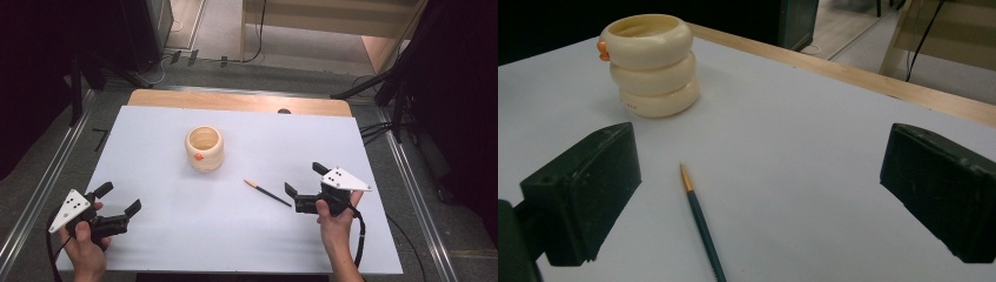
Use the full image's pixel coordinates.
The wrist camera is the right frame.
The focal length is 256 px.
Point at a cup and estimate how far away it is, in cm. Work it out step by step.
Location: (651, 61)
Edge pixels: (610, 71), (695, 59)
Size in pixels = √((695 - 610)² + (71 - 59)²) = 86 px
Real size ≈ 9.6 cm
Depth = focal length · real size / size in pixels = 256 · 9.6 / 86 = 28.6 cm
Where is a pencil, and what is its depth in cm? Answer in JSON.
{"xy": [700, 225], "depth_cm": 20.6}
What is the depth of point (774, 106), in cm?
33.7
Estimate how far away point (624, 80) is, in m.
0.284
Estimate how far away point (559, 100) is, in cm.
35.3
